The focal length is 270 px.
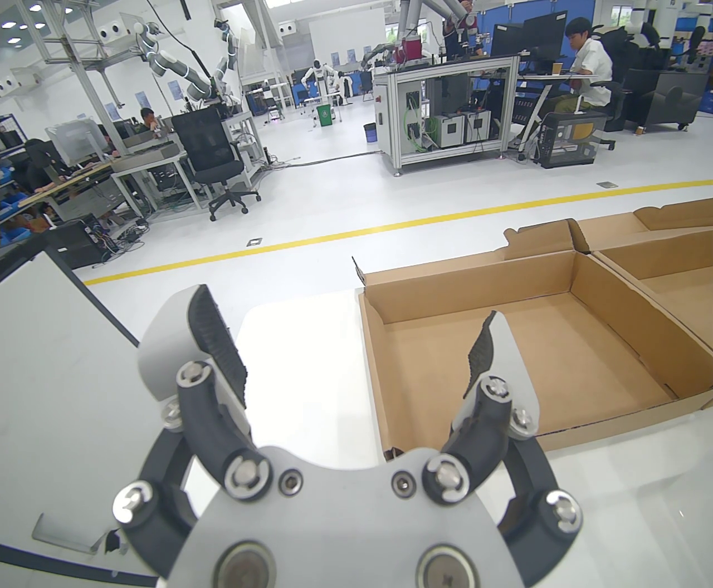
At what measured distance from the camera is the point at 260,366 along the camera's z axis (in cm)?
39.2

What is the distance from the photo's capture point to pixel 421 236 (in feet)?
6.31

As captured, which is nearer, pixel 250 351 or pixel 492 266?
pixel 492 266

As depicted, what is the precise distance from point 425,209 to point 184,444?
238.1 cm

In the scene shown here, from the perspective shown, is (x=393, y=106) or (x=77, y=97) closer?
(x=393, y=106)

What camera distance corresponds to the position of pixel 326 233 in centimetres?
220.3

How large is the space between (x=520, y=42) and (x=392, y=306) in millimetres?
3462

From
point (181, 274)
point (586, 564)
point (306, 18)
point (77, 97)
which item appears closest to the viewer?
point (586, 564)

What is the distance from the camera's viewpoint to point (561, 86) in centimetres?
244.6

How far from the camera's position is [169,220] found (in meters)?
3.13

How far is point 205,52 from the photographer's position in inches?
141.62

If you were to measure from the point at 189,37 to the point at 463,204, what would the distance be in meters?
4.58

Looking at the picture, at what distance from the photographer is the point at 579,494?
212 mm

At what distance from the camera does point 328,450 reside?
28.9 centimetres

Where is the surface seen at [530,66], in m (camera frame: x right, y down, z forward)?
(1.818, -2.301, 2.438)

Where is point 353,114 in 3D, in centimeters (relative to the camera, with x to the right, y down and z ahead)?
(14.6, -380.7, 542.8)

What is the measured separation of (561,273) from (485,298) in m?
0.11

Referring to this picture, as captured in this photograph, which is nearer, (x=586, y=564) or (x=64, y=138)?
(x=586, y=564)

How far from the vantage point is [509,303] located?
1.293 feet

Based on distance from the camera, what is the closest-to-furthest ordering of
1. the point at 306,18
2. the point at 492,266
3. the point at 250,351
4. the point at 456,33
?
1. the point at 492,266
2. the point at 250,351
3. the point at 456,33
4. the point at 306,18

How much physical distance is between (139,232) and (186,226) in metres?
0.67

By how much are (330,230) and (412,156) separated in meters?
1.39

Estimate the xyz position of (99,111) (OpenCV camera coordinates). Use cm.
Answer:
(-295.3, -222.2, 289.3)
